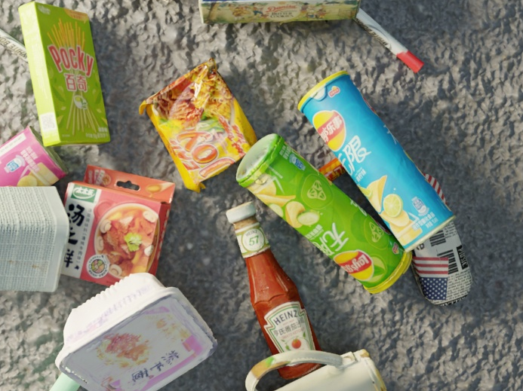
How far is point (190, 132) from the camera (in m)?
0.79
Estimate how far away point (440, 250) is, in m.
0.81
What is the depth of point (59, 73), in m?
0.76
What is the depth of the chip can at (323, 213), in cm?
78.8
